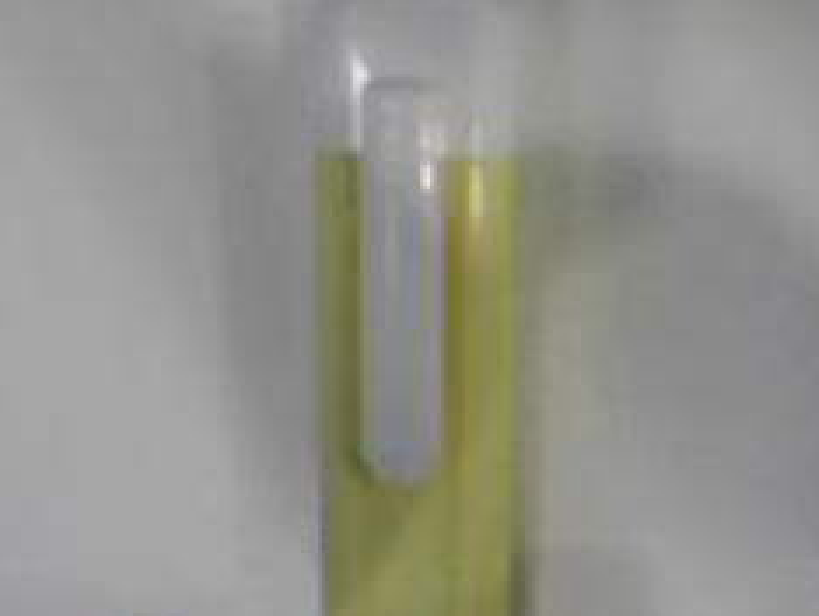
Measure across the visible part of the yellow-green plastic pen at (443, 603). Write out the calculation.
Actual span ≈ 1.6 cm
Edges: (327, 603), (516, 603)
Span in pixels = 516 - 327 = 189 px
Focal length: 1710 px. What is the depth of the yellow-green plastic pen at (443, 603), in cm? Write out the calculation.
Depth = focal length * actual span / span in pixels = 1710 * 1.6 / 189 = 14.5 cm
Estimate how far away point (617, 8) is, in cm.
13.2
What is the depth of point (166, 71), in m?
0.14
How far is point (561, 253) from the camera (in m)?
0.14
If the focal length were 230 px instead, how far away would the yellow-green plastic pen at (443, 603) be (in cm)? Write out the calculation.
Depth = focal length * actual span / span in pixels = 230 * 1.6 / 189 = 1.9 cm
